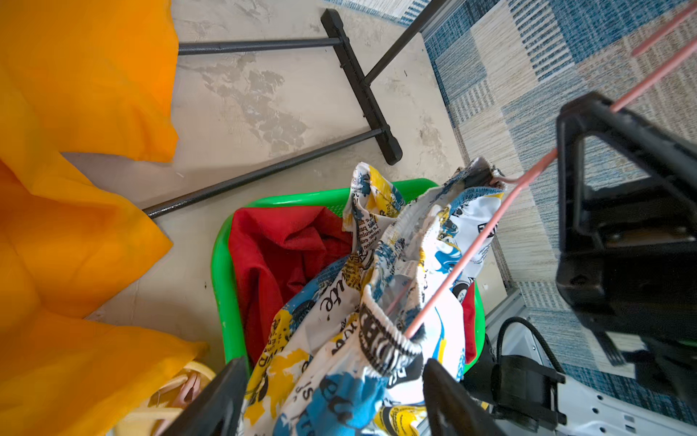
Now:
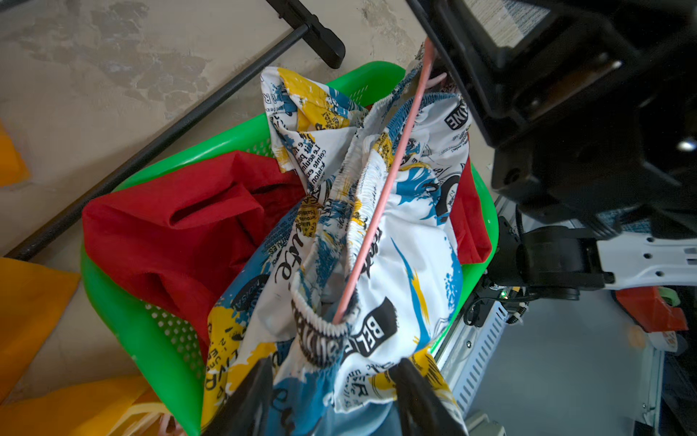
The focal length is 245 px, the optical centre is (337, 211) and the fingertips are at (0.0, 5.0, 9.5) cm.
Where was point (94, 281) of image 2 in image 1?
[218, 259]
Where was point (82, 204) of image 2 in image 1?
[198, 195]
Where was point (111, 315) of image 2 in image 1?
[218, 288]
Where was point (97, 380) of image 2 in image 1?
[160, 332]
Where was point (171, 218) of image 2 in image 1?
[285, 239]
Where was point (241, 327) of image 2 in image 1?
[289, 332]
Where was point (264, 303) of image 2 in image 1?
[310, 321]
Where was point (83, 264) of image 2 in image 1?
[216, 245]
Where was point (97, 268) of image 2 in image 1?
[227, 252]
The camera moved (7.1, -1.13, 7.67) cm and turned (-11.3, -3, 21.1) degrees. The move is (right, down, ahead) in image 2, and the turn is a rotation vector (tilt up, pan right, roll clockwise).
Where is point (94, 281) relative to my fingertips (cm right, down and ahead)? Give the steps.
In image 1: (218, 259)
Lens distortion: small
Without the rotation = (218, 259) rotated by (11.3, 3, -21.1) degrees = (252, 246)
Shift in x = 252 - 94 = 158 px
Pixels from centre = 252 - 337 = -85 px
Depth = (focal length × move right - pixels from centre × move ahead) / shift = (245 × 7.1 - (-85) × 7.67) / 158 = (1739.5 - (-651.95)) / 158 = 2391.45 / 158 = 15.1 cm
Right of the camera ≈ -15.0 cm
Down from the camera ≈ 4.0 cm
Offset = (right, down, depth) - fingertips = (-15.0, 4.0, 15.1) - (0.0, 5.0, 9.5) = (-15.0, -1.0, 5.6) cm
Between the fingers? no
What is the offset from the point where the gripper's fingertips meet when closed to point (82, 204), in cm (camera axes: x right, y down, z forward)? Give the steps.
In image 1: (198, 195)
Lens distortion: small
Without the rotation = (198, 195) rotated by (11.3, 3, -21.1) degrees = (208, 196)
Shift in x = 208 - 82 = 126 px
Pixels from centre = 208 - 337 = -129 px
Depth = (focal length × move right - pixels from centre × move ahead) / shift = (245 × 7.1 - (-129) × 7.67) / 126 = (1739.5 - (-989.43)) / 126 = 2728.93 / 126 = 21.7 cm
Right of the camera = (x - centre x) × depth / focal length = (82 - 337) × 21.7 / 245 = -22.6 cm
Down from the camera = (y - centre y) × depth / focal length = (204 - 211) × 21.7 / 245 = -0.6 cm
Offset = (right, down, depth) - fingertips = (-22.6, -0.6, 21.7) - (0.0, 5.0, 9.5) = (-22.6, -5.6, 12.2) cm
Between the fingers? no
